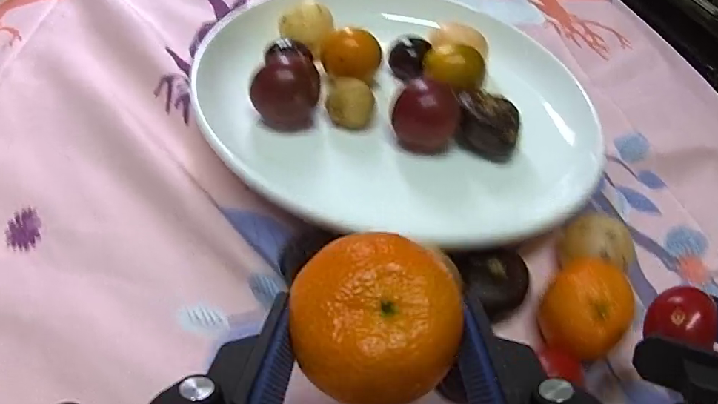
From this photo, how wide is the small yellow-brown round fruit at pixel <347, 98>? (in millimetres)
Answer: about 28 millimetres
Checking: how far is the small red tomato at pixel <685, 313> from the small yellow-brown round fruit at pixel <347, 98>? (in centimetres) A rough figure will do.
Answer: about 20 centimetres
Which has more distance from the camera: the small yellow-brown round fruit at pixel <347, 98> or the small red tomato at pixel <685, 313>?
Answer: the small yellow-brown round fruit
